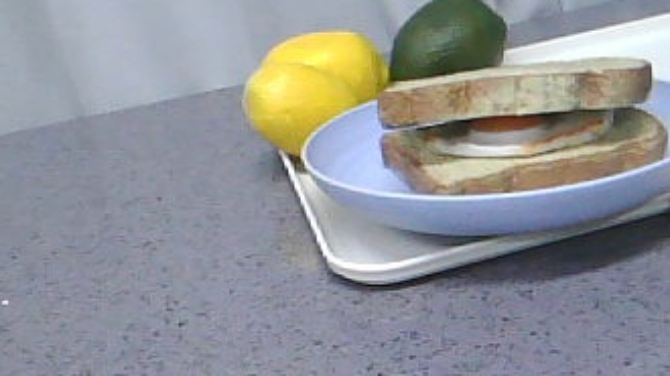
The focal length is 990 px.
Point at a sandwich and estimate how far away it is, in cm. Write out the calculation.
Location: (541, 124)
Opposite edges: (380, 139), (655, 116)
Span in the image = sqrt((655 - 380)^2 + (139 - 116)^2) = 276 px
True span: about 15.4 cm
Depth = focal length * true span / span in the image = 990 * 15.4 / 276 = 55.2 cm
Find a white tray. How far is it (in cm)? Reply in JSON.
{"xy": [372, 253], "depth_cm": 52.1}
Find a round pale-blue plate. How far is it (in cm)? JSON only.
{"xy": [342, 155], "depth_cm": 58.4}
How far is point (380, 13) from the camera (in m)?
0.81
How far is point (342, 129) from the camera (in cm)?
59.5
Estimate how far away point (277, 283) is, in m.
0.52
